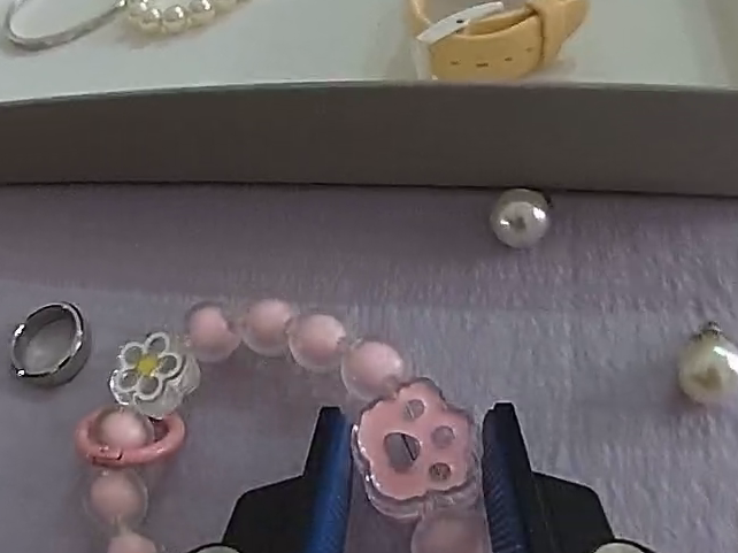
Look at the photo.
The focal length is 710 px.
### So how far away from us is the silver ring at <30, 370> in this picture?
15 cm

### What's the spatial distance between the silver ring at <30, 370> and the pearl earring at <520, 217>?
12 cm

